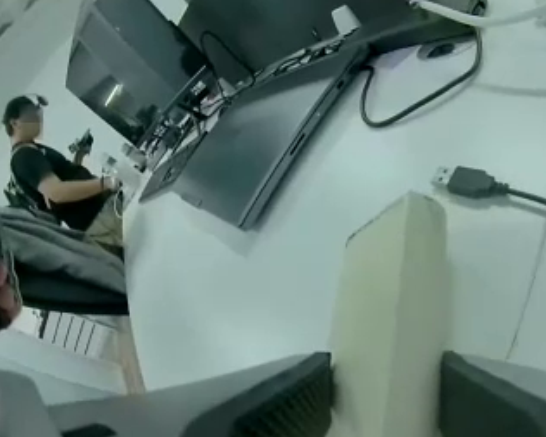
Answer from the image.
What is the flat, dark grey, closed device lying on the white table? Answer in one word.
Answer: Laptop
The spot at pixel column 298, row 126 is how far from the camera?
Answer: 25.8 centimeters.
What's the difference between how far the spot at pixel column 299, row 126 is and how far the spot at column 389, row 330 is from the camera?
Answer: 16.8 centimeters.
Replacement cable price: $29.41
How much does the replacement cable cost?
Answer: The replacement cable costs $29.41.
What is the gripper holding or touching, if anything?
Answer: A cream-coloured, box-like object
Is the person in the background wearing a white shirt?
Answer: No, it's black.
